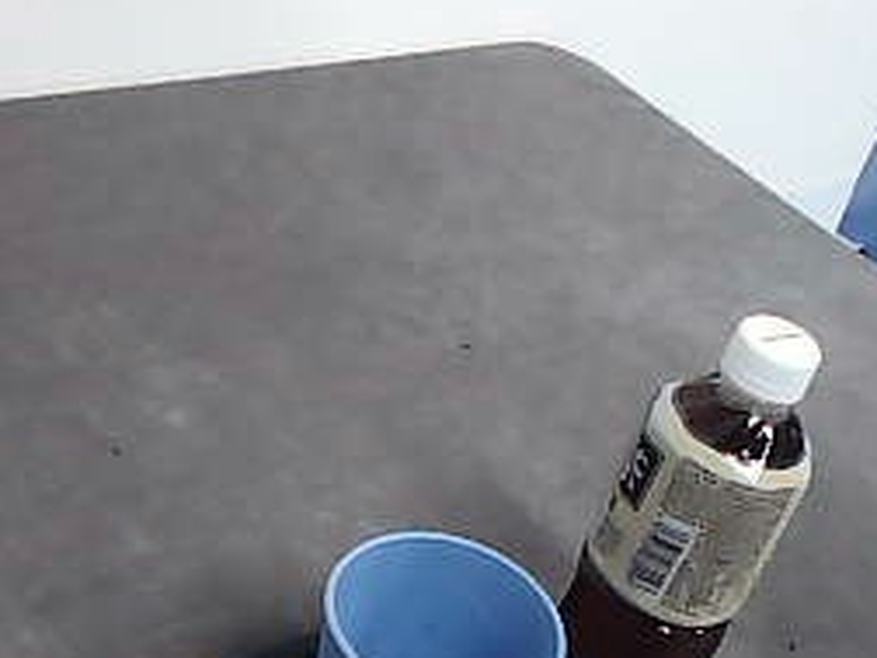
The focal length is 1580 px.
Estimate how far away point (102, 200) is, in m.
0.880
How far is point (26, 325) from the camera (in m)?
0.773
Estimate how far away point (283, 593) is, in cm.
68.4
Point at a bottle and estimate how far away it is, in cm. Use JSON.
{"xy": [708, 489], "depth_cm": 54.8}
